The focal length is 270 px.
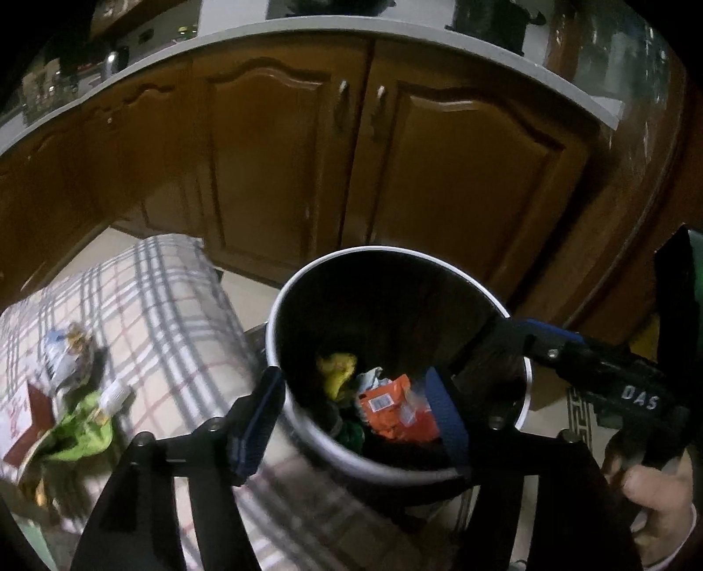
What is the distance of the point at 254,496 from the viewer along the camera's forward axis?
10.6 cm

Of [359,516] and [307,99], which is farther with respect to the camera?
[307,99]

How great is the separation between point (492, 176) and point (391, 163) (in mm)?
160

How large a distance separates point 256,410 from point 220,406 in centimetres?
7.5

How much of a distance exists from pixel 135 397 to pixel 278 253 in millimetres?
552

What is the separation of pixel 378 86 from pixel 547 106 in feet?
0.83

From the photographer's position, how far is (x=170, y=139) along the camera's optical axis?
52.6 centimetres

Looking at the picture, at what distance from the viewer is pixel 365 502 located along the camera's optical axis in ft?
0.44

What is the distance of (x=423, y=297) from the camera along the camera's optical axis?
26.4 cm

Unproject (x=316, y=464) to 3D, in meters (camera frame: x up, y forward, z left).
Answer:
(-0.097, 0.142, 0.025)

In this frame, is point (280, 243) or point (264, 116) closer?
point (264, 116)

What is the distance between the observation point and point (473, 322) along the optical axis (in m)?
0.24

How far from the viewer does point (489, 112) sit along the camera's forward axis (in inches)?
11.45

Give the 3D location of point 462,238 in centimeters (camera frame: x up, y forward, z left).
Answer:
(10.5, 43.1, -17.5)

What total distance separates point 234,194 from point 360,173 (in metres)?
0.33

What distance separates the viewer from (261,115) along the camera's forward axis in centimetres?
41.4

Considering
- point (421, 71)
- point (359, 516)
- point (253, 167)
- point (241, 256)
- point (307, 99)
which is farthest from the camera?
point (241, 256)

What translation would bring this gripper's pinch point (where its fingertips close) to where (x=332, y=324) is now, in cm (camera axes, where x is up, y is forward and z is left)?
(1.1, 14.7, 2.6)

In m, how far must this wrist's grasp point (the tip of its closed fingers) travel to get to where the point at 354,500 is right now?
0.08

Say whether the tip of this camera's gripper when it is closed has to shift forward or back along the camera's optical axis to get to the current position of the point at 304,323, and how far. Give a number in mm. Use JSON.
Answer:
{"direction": "forward", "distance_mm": 107}

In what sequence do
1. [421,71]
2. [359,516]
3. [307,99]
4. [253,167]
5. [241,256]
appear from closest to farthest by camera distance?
[359,516], [421,71], [307,99], [253,167], [241,256]

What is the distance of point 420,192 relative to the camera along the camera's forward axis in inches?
16.17

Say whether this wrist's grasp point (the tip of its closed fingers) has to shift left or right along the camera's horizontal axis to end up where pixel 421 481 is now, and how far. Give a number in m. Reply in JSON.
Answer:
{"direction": "right", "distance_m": 0.033}

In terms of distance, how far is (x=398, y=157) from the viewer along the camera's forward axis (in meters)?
0.39

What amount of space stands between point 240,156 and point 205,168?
0.14 meters

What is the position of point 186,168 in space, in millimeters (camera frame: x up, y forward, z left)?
(360, 576, 467)

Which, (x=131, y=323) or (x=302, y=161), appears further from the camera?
(x=302, y=161)
